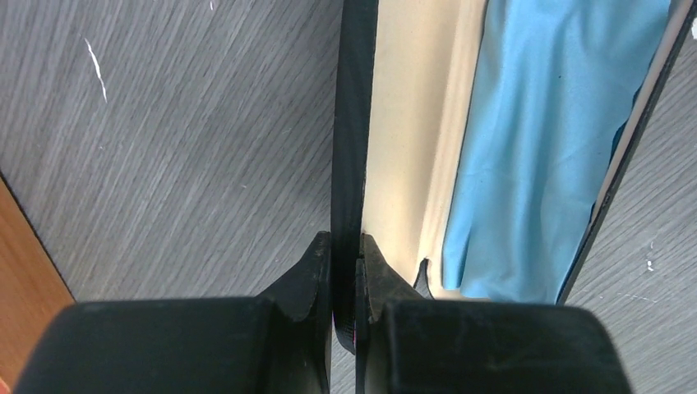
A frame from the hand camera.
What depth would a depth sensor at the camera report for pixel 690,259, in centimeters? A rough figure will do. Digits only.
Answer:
17
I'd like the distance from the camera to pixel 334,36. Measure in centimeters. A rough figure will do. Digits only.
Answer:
14
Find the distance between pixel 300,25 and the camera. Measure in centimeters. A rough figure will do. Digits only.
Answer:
14
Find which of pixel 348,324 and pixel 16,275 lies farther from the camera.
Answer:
pixel 16,275
